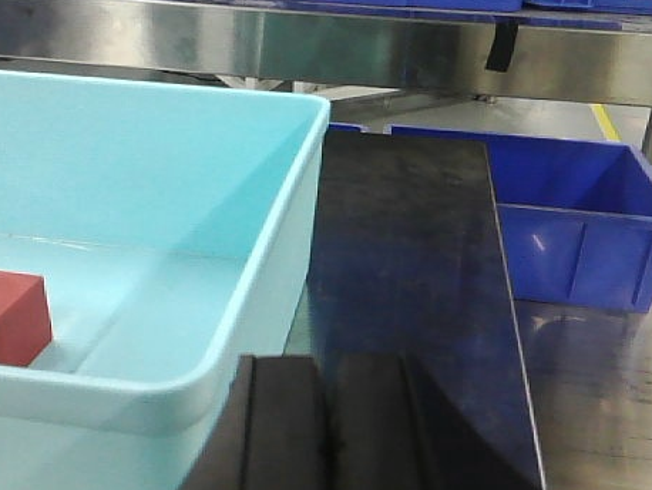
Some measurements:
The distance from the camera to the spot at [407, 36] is 56.6 centimeters.
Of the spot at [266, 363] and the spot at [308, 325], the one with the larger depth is the spot at [308, 325].
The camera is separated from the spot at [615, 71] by 55.5 centimeters.
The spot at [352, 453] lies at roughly 8.7 centimeters from the camera.
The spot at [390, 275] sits 41.2 centimeters from the camera.
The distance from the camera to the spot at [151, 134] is 38.8 centimeters.
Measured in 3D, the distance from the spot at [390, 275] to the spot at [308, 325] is 7.0 centimeters.
